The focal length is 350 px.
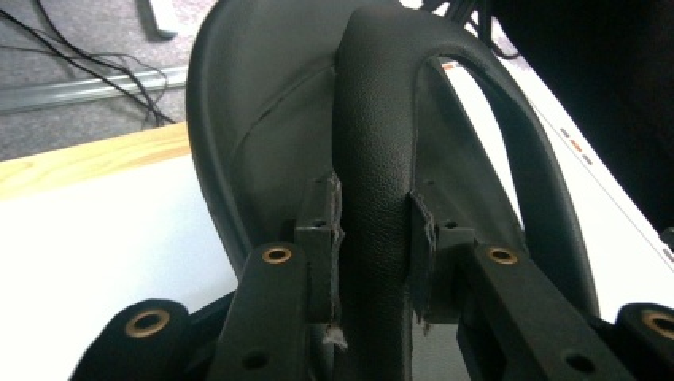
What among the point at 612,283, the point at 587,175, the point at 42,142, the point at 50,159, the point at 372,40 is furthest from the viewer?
the point at 42,142

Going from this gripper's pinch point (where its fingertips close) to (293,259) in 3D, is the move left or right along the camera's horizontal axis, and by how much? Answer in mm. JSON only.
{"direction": "left", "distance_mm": 19}

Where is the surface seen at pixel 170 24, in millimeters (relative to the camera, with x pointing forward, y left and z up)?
(1218, 586, 591)

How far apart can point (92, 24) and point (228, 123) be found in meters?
1.448

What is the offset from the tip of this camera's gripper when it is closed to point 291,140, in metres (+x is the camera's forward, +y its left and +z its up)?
(0.021, 0.028, 0.026)

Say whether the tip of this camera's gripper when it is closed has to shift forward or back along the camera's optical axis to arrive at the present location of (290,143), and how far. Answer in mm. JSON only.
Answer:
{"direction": "forward", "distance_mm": 20}

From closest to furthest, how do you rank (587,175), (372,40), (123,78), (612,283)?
1. (372,40)
2. (612,283)
3. (587,175)
4. (123,78)

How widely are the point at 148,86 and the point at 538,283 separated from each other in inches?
50.71

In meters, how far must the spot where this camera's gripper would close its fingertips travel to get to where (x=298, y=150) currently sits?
0.038

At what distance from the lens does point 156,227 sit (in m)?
0.339

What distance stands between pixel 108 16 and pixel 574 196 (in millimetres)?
1501

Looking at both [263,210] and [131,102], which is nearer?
[263,210]

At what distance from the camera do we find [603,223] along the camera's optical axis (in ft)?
1.525

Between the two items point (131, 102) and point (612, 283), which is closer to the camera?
point (612, 283)

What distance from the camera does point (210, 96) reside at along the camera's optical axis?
0.117 metres

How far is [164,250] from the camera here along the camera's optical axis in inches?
13.05

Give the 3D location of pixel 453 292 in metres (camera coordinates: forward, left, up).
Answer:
(0.078, -0.027, -0.023)

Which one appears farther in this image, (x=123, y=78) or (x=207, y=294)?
(x=123, y=78)

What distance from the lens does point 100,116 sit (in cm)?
104.9

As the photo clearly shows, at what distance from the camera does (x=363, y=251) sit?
0.090 meters

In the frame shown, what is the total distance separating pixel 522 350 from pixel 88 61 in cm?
143.0

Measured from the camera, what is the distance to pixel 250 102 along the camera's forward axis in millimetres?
131

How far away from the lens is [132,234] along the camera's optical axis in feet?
1.088

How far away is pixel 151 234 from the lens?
0.336 metres

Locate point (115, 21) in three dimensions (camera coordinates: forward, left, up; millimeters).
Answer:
(1215, 784, 602)

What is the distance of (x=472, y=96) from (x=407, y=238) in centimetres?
44.5

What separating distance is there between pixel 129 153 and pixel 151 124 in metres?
0.792
